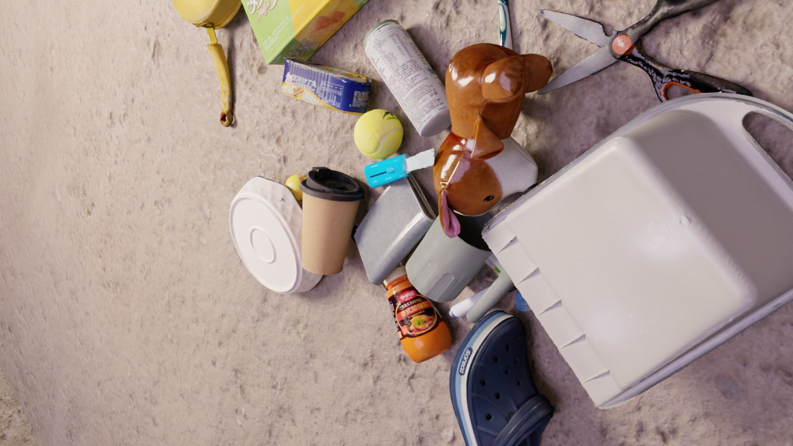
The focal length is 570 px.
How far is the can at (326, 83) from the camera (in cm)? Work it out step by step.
Opposite edges: (282, 76), (369, 96)
Physical size ≈ 12.4 cm
Apparent size = √((369 − 282)² + (96 − 76)²) = 89 px
Distance from the camera = focal length × physical size / apparent size = 570 × 12.4 / 89 = 79.4 cm
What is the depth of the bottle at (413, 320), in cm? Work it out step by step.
Opposite edges: (392, 271), (435, 356)
Physical size ≈ 13.1 cm
Apparent size = √((435 − 392)² + (356 − 271)²) = 95 px
Distance from the camera = focal length × physical size / apparent size = 570 × 13.1 / 95 = 78.6 cm
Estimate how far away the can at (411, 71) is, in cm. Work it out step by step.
Opposite edges: (376, 25), (446, 130)
Physical size ≈ 15.6 cm
Apparent size = √((446 − 376)² + (130 − 25)²) = 126 px
Distance from the camera = focal length × physical size / apparent size = 570 × 15.6 / 126 = 70.6 cm
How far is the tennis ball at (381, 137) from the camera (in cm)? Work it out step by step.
Opposite edges: (378, 108), (378, 160)
Physical size ≈ 6.7 cm
Apparent size = 160 − 108 = 52 px
Distance from the camera = focal length × physical size / apparent size = 570 × 6.7 / 52 = 73.4 cm
